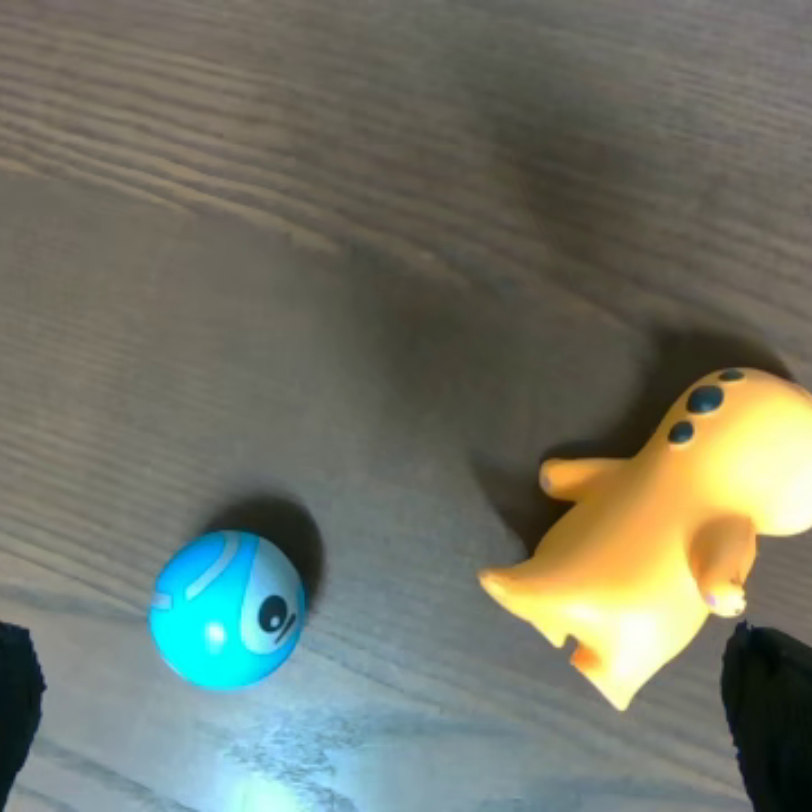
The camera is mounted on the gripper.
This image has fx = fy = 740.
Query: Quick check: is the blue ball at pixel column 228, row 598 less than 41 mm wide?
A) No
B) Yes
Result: A)
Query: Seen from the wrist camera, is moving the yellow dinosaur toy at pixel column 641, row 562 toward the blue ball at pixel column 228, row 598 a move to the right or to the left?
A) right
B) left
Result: B)
